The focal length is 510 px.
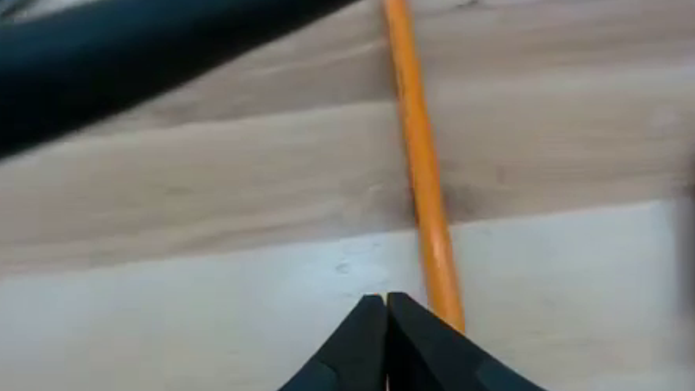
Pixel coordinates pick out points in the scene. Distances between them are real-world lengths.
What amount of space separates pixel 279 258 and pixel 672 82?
0.132 meters

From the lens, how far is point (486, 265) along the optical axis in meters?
0.137

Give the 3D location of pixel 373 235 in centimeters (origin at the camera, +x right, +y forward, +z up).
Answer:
(0.7, 14.1, -1.1)

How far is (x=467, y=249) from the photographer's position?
5.46 inches

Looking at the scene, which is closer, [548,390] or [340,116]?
[548,390]

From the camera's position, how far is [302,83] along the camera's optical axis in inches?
6.41

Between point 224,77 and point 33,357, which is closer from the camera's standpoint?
point 33,357

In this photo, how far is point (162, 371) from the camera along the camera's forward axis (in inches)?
5.02

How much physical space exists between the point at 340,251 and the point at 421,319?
5.2cm

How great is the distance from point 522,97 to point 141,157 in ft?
0.386

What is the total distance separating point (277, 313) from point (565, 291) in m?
0.077

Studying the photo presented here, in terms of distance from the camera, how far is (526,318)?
0.131 m

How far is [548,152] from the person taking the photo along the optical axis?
15.0 centimetres

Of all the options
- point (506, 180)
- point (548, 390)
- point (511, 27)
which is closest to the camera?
point (548, 390)

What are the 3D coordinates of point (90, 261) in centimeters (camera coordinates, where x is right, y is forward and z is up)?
(-7.2, 14.0, -1.9)

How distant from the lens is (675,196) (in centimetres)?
14.4

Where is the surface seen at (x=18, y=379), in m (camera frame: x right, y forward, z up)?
(-0.086, 0.128, -0.048)

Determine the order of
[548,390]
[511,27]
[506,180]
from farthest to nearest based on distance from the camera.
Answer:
1. [511,27]
2. [506,180]
3. [548,390]

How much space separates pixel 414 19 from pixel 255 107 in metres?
0.060

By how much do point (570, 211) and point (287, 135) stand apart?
3.35 inches

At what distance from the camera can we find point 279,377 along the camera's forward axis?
12.6 centimetres

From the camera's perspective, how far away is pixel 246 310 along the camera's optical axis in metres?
0.134

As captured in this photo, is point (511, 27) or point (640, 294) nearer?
point (640, 294)
